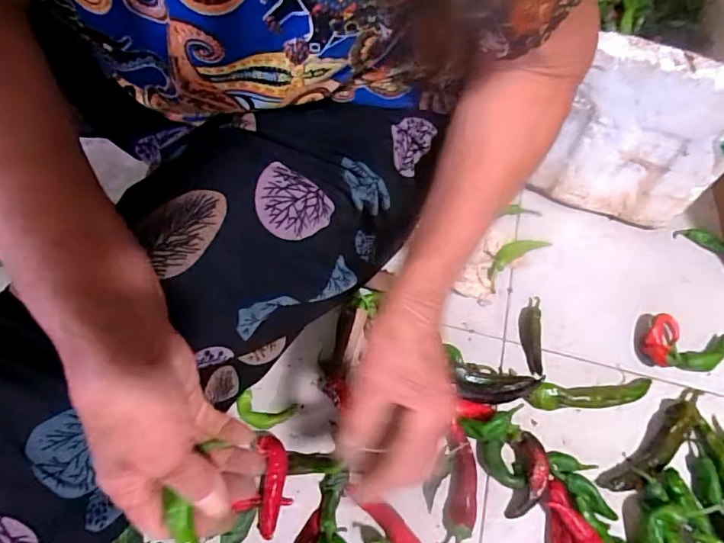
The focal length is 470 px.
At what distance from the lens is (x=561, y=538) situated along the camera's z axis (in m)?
0.447

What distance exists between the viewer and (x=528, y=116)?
32.5cm

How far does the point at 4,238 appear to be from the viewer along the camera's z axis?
0.233m

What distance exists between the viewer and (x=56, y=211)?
243 millimetres

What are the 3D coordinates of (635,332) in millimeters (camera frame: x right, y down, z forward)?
(338, 75, 587)

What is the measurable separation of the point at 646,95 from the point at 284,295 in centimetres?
45.1

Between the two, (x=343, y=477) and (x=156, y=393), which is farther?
(x=343, y=477)

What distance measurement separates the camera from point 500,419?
48.5 cm

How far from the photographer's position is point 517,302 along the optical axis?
601 mm

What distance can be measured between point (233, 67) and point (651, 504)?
0.543m

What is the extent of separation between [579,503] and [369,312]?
0.949ft

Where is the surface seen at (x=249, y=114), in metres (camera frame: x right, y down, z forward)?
(-0.078, -0.109, 0.330)

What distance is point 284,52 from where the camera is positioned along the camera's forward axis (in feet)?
0.910

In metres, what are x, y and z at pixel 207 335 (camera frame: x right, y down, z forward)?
(-0.105, 0.043, 0.321)

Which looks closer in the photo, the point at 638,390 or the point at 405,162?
the point at 405,162

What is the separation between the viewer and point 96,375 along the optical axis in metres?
0.228

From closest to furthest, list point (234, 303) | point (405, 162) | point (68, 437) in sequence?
point (68, 437), point (234, 303), point (405, 162)

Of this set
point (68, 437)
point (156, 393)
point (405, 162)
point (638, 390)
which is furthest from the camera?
point (638, 390)

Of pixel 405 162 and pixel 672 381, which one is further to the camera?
pixel 672 381

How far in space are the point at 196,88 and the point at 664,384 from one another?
0.574 meters

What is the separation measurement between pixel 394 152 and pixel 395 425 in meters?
0.203

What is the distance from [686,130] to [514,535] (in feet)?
1.546

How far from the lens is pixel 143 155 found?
39.1 cm
